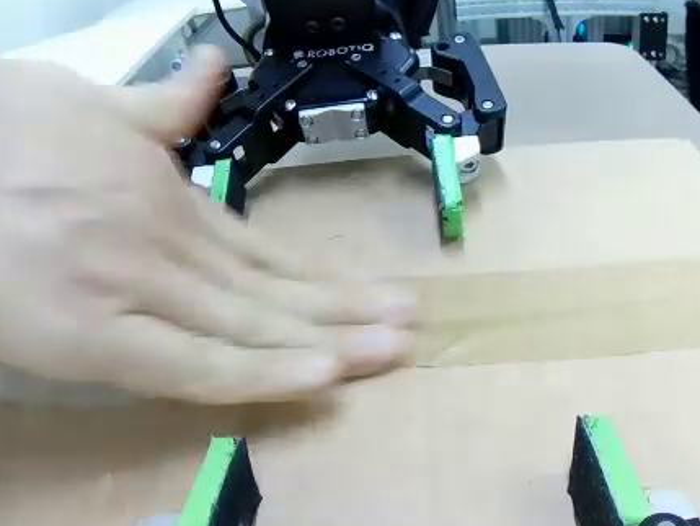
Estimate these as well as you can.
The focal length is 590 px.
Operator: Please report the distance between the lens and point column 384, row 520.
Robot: 13.3 centimeters.
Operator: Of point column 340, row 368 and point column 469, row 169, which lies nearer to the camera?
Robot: Point column 340, row 368.
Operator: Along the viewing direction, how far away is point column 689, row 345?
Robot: 16.0 centimeters.
